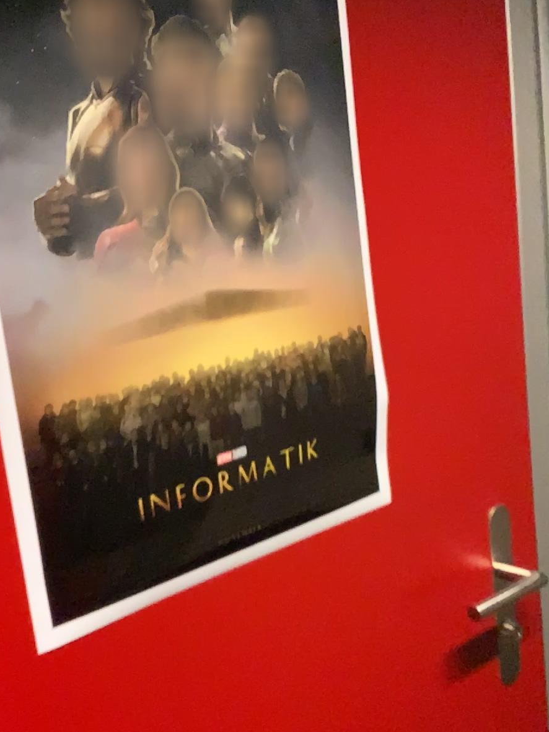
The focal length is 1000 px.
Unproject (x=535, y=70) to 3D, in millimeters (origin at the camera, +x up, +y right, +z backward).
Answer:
(348, 308, -1211)

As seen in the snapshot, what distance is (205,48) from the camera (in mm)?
855

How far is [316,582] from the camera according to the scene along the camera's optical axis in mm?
1009

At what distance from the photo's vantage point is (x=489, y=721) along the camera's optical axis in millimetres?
1240

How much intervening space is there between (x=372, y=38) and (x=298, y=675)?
645mm

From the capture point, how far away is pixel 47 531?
2.56 feet

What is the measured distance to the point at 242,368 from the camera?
2.98ft

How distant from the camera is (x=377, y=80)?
103 centimetres

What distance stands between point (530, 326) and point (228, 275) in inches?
18.5

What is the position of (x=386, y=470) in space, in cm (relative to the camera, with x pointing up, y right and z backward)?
(-11, 12, -106)

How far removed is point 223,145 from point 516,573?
2.07ft

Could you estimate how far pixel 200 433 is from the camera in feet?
2.91

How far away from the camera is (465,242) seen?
114 centimetres

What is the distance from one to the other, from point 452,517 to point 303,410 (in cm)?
28

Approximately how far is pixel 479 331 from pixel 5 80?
63 centimetres

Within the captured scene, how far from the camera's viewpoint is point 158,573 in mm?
856

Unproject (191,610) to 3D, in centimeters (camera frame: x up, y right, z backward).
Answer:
(-22, -8, -90)
